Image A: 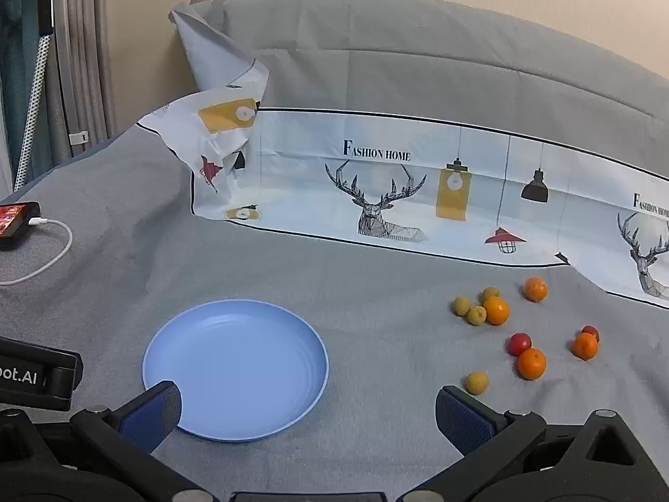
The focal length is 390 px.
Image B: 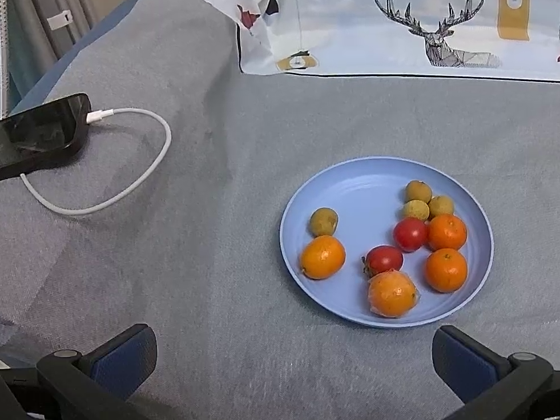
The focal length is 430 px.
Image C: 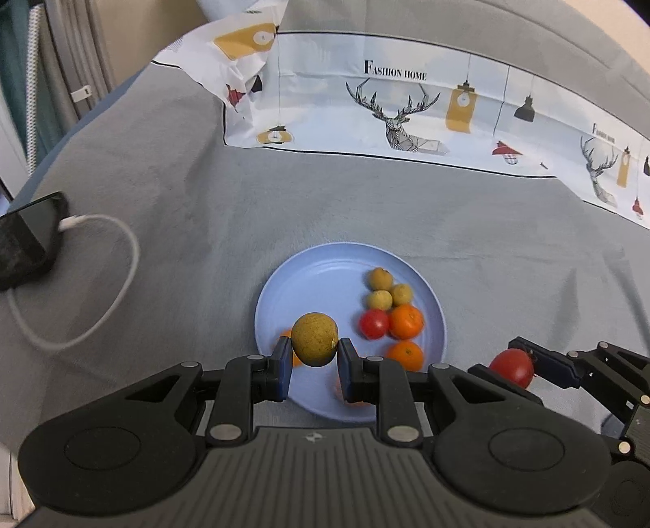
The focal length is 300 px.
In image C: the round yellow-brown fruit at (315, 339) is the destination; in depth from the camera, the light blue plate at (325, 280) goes closer
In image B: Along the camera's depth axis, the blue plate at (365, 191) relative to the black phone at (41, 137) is farther.
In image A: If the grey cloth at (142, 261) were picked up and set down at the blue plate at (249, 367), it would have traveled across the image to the right.
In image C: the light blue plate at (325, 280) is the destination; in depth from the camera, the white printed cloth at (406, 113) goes closer
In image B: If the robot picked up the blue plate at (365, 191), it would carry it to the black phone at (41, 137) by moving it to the left in the frame.
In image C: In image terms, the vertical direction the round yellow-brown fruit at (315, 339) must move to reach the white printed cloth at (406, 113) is up.
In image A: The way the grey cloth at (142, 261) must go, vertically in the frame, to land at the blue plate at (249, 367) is down.
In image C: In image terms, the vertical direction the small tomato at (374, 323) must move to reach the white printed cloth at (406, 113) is up.
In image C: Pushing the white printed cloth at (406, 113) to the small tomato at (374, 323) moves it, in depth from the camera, closer
